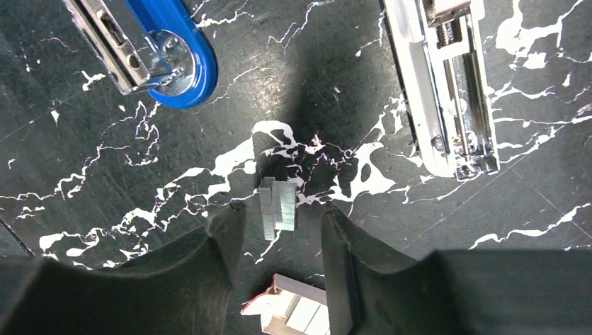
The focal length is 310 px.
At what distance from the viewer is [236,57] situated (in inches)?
5.53

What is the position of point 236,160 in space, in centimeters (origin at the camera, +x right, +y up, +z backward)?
(-3.1, 0.4, -16.2)

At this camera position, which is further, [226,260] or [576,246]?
[576,246]

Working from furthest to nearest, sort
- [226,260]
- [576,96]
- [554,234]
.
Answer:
[554,234], [576,96], [226,260]

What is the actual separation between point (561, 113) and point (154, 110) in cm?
18.8

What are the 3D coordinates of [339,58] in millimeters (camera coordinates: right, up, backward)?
(19, 47, -133)

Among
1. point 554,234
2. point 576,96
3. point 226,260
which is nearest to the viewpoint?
point 226,260

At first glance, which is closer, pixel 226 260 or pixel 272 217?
pixel 226 260

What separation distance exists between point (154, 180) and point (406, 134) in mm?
138

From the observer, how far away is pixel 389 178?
152 mm

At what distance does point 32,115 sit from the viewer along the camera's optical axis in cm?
17.1

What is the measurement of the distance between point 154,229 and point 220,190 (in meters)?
0.06

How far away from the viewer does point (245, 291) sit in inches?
7.86

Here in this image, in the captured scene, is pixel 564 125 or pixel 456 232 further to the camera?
pixel 456 232

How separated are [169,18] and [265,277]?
15.0 centimetres

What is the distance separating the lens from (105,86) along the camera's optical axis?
0.515 ft

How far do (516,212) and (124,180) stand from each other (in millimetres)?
211

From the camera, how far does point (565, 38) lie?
0.12m

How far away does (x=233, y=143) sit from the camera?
15.8 centimetres

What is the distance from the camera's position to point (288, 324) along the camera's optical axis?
0.645 ft

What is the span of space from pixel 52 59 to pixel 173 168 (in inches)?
3.17

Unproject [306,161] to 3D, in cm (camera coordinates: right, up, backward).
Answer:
(0.6, 0.3, -15.5)

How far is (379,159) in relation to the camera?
0.15 metres
